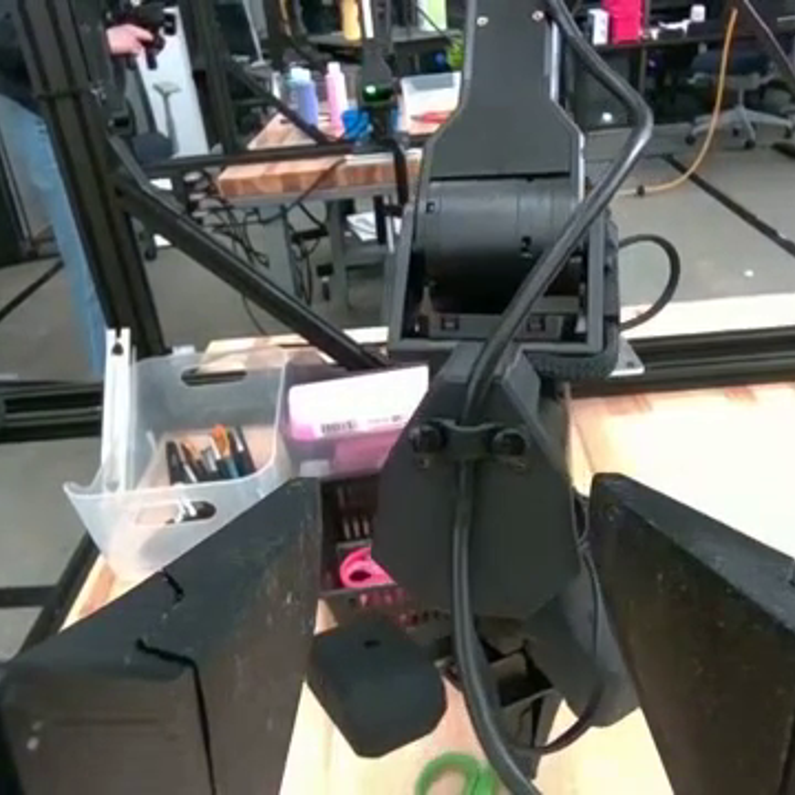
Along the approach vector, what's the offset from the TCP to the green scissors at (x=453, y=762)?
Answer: About 0.179m.
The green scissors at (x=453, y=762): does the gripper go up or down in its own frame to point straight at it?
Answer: Down.
